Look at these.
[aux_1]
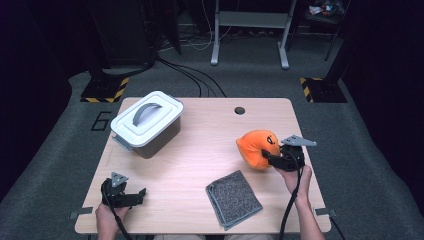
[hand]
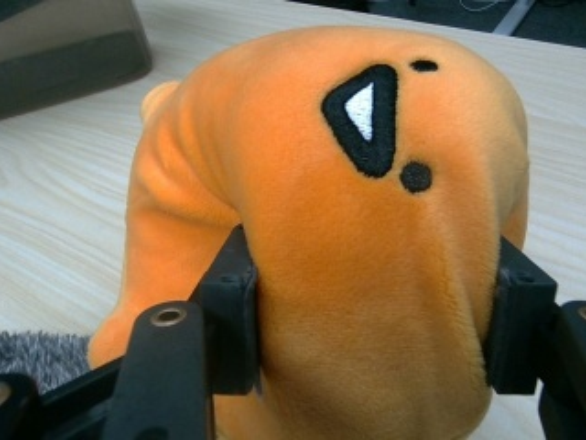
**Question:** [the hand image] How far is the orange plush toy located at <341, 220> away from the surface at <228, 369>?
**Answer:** The distance of the orange plush toy located at <341, 220> from the surface at <228, 369> is about 3.4 cm.

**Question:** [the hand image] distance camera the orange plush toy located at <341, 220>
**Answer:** From the lens, the orange plush toy located at <341, 220> is about 6.8 cm away.

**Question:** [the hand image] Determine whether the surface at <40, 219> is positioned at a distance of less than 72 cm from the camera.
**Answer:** yes

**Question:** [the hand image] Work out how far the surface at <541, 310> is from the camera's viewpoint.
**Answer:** As far as I can tell, the surface at <541, 310> is 6.7 cm from the camera.

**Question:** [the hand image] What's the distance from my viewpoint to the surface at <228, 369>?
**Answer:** The distance between the lens and the surface at <228, 369> is 7.3 cm.

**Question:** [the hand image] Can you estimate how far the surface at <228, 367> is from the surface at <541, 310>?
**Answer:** The straight-line distance between the surface at <541, 310> and the surface at <228, 367> is 5.7 cm.

